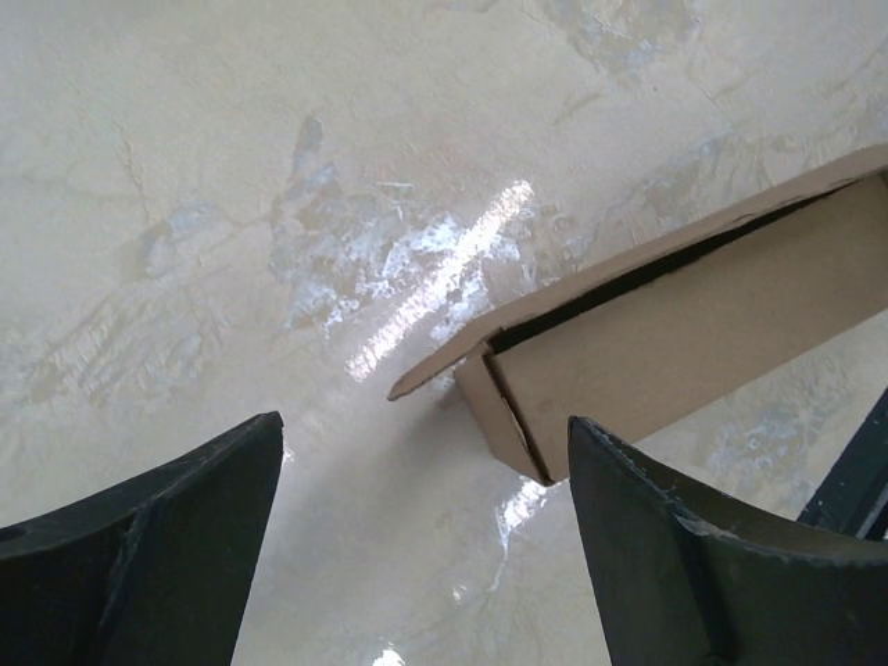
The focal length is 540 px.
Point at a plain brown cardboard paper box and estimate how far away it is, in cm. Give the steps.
Position in the image: (615, 346)
Edge pixels: (629, 251), (700, 407)
Size in the image = √((700 − 629)² + (407 − 251)²) = 171 px
Actual size ≈ 6.1 cm
Distance = focal length × actual size ÷ size in the image = 540 × 6.1 ÷ 171 = 19.3 cm
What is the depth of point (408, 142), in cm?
29.4
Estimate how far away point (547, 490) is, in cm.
27.4
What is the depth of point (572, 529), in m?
0.27
